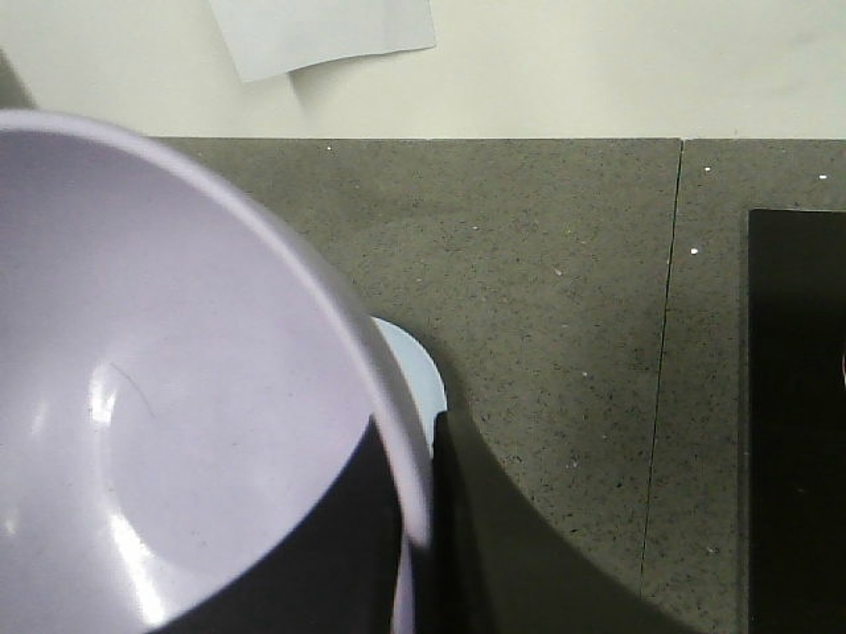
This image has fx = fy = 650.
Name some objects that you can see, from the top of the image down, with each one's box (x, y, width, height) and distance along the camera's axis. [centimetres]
- white paper sheet: [209, 0, 226, 82]; 65.7 cm
- black stovetop: [748, 210, 98, 424]; 52.6 cm

